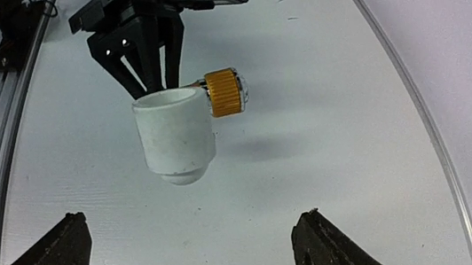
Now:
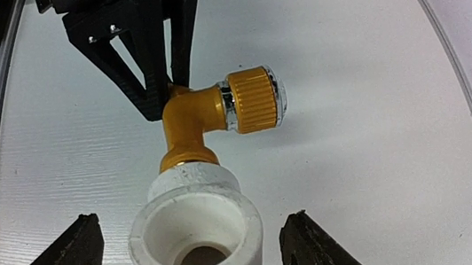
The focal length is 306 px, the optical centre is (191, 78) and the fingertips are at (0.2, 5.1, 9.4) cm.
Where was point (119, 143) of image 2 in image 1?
[118, 156]
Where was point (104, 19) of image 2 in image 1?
[118, 35]
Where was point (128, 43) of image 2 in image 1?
[133, 60]
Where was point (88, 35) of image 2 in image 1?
[106, 48]
